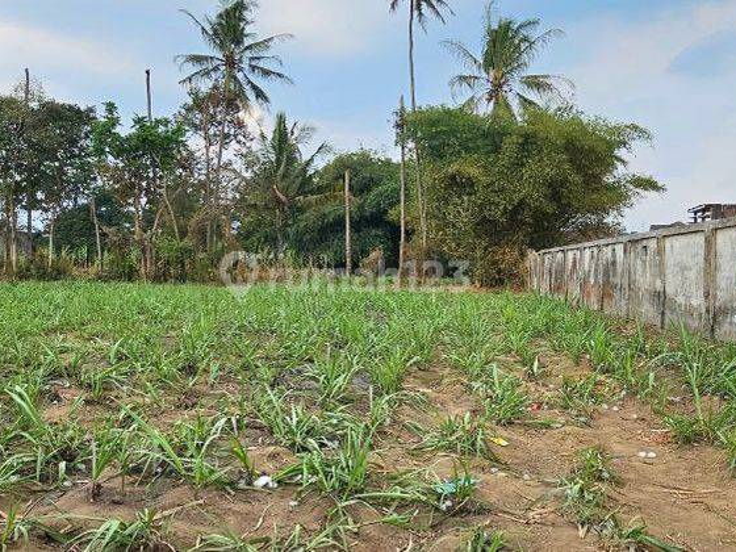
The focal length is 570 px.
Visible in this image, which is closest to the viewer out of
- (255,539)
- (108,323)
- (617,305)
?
(255,539)

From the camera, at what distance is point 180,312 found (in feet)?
18.2

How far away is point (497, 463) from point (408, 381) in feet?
3.53

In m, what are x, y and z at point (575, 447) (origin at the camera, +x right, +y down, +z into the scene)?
(0.92, 0.76, 2.59)

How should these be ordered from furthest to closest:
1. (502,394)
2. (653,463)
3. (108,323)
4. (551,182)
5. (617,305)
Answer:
(551,182) > (617,305) > (108,323) > (502,394) > (653,463)

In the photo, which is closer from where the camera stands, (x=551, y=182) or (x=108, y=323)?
(x=108, y=323)

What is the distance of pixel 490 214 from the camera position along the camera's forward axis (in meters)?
15.0

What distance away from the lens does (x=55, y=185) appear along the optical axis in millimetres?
20480

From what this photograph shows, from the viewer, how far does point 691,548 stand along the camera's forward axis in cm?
181

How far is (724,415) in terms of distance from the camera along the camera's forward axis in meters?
2.73

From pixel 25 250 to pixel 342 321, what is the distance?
26.6m

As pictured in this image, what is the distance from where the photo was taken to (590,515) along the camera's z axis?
1.93m

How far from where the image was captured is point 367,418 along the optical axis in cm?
268

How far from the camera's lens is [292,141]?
25.6 m

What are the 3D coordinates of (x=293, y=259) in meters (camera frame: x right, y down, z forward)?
(-1.87, -0.41, 14.36)

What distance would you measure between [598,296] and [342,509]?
5994mm

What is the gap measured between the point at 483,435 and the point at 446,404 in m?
0.56

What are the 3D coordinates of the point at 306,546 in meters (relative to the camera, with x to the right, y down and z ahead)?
(-0.18, 0.78, 1.65)

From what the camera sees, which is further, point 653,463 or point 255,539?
point 653,463

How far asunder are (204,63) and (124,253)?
8759mm

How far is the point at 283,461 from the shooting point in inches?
86.4

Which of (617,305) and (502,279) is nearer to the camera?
(617,305)

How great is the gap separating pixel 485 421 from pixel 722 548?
3.57ft
